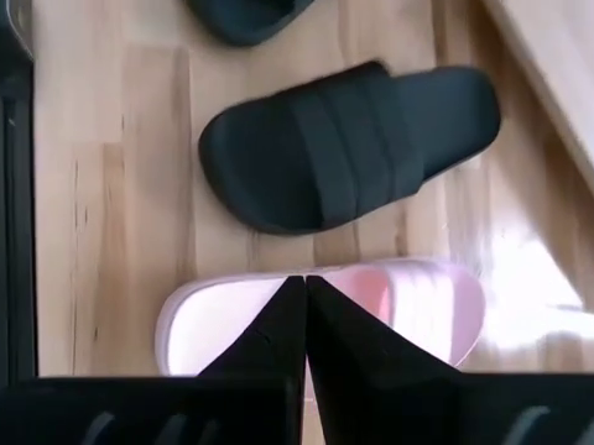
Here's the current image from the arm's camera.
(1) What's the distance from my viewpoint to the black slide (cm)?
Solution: Around 25.6 cm.
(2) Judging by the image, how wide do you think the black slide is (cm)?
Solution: Around 9.1 cm.
